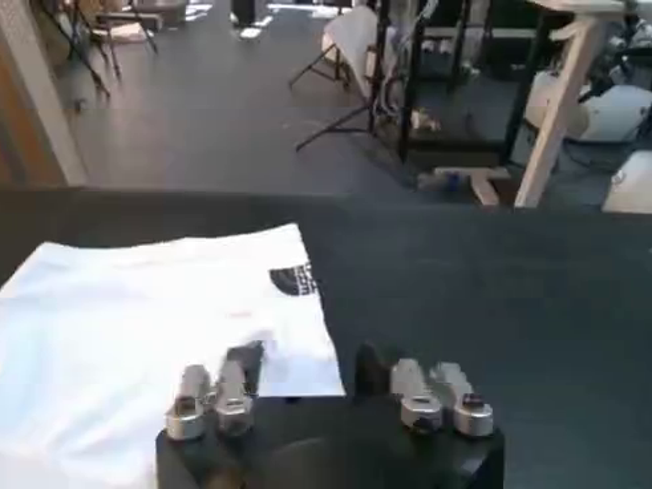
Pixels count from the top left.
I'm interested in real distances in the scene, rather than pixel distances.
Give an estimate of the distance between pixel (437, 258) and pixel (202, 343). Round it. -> I get 15 centimetres.
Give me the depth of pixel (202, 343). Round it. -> 21 centimetres or so.
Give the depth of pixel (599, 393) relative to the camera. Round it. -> 21 centimetres from the camera.
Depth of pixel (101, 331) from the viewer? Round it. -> Pixel (101, 331) sits about 22 centimetres away.
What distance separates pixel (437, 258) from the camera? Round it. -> Its depth is about 27 centimetres.
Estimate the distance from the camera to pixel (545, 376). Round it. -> 21 centimetres or so.
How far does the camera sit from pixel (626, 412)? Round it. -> Roughly 20 centimetres.
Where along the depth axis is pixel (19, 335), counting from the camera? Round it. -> Depth: 21 centimetres.
